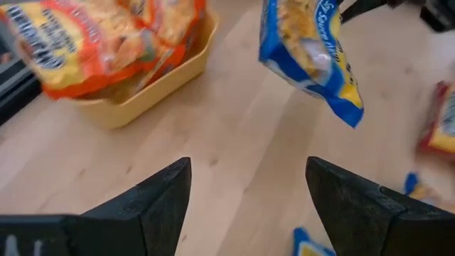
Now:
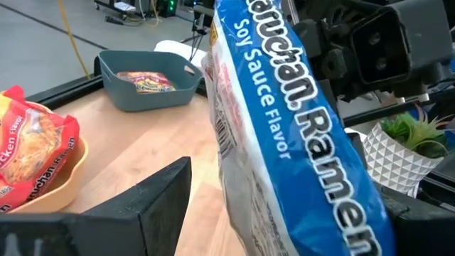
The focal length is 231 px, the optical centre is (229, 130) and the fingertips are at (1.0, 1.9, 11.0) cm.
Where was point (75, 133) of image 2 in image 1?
[202, 5]
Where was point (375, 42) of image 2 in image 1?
out of view
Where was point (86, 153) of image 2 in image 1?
[217, 23]
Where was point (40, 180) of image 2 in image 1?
[186, 47]
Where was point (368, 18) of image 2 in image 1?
out of view
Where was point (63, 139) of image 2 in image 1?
[196, 11]
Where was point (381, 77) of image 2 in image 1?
out of view
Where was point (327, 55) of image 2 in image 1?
out of view
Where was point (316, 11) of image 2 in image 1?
out of view
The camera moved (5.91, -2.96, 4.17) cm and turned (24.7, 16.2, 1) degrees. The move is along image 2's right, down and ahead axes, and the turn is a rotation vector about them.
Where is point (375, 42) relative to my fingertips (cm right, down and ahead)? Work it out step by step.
In image 1: out of view, so can't triangulate
Depth by eye ~ 15.6 cm
Right of the camera ~ 10.0 cm
Down from the camera ~ -6.0 cm
Offset = (right, down, depth) - fingertips = (10.0, -6.0, 15.6) - (1.0, 1.9, 11.0) = (9.0, -7.9, 4.6) cm
Between the fingers? no
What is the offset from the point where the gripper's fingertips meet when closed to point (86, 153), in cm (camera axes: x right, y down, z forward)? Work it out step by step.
In image 1: (217, 23)
Lens distortion: small
Without the rotation = (217, 23) rotated by (-24.7, -16.2, -1) degrees = (151, 128)
Shift in x = 151 - 86 = 65 px
Pixels from centre = 151 - 229 = -78 px
Depth = (focal length * move right - pixels from centre * move ahead) / shift = (231 * 5.91 - (-78) * 4.17) / 65 = (1365.21 - (-325.26)) / 65 = 1690.47 / 65 = 26.0 cm
Right of the camera ~ -16.3 cm
Down from the camera ~ 2.7 cm
Offset = (right, down, depth) - fingertips = (-16.3, 2.7, 26.0) - (1.0, 1.9, 11.0) = (-17.3, 0.8, 15.0) cm
Between the fingers? no
